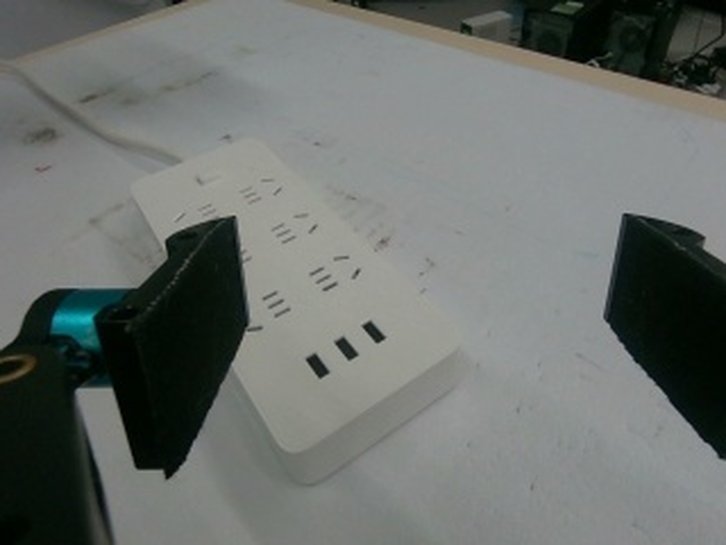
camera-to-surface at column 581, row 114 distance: 380 mm
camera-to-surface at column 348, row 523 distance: 187 mm
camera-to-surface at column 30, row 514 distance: 47 mm
